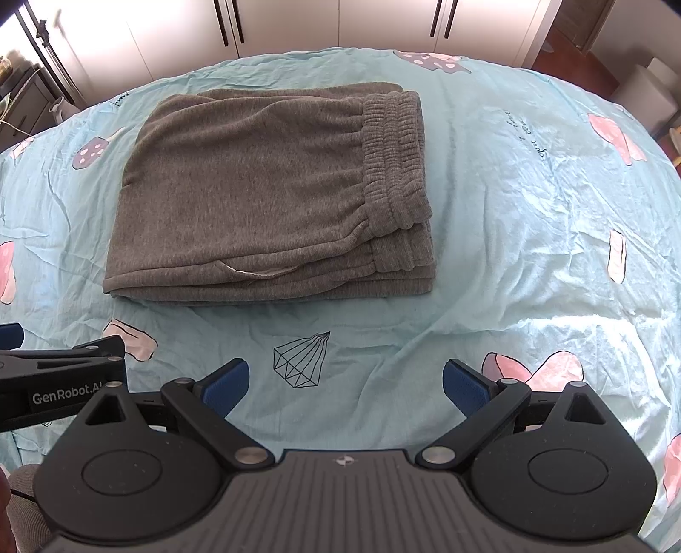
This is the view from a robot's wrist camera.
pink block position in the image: not in view
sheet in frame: yes
